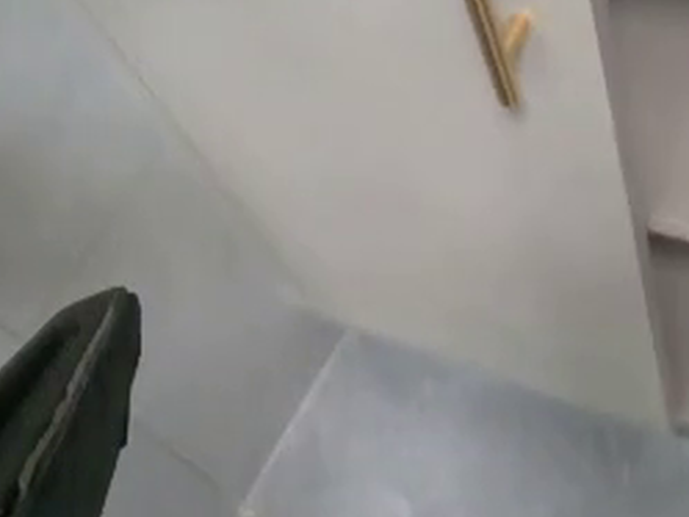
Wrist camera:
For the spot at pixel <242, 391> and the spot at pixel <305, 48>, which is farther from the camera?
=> The spot at pixel <242, 391>
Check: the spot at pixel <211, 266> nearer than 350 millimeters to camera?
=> No
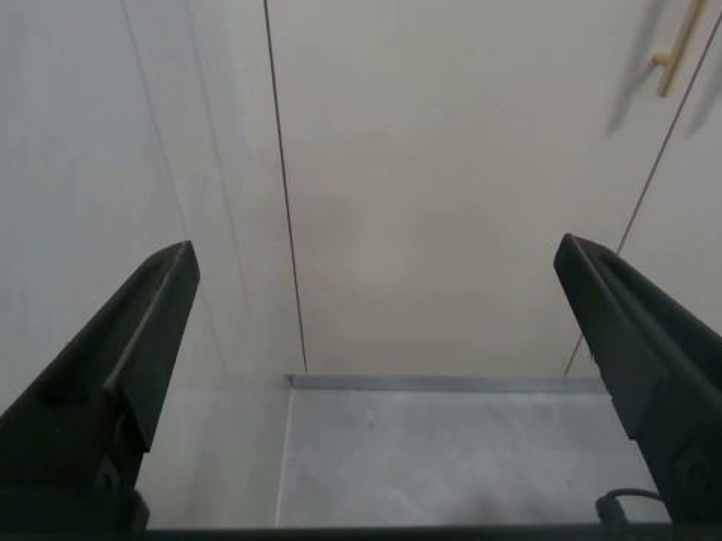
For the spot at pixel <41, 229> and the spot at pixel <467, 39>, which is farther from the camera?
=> The spot at pixel <467, 39>
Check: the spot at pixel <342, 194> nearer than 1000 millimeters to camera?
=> Yes
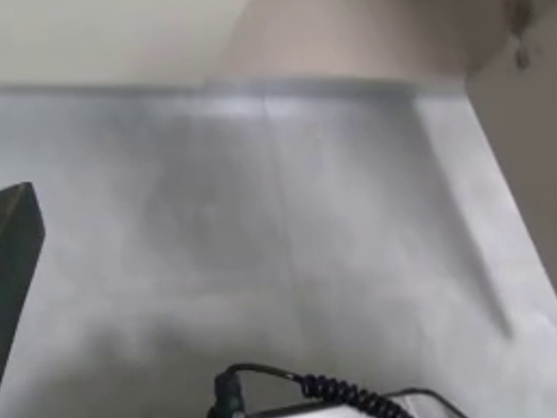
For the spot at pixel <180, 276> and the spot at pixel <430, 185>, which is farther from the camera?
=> The spot at pixel <430, 185>
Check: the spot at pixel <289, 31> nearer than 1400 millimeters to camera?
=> Yes
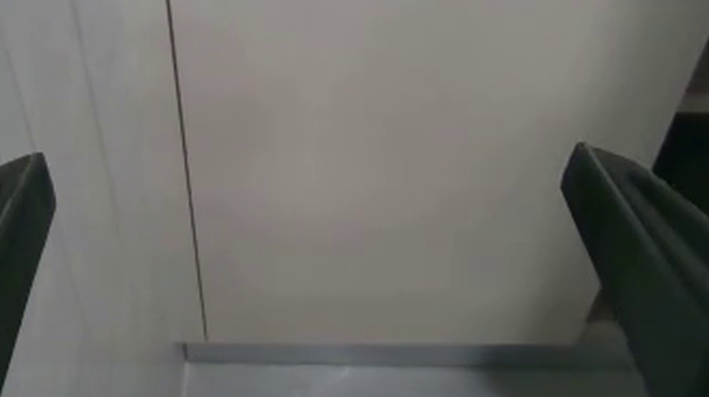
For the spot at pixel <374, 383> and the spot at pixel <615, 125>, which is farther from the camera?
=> The spot at pixel <374, 383>
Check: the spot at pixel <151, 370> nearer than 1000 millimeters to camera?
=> Yes
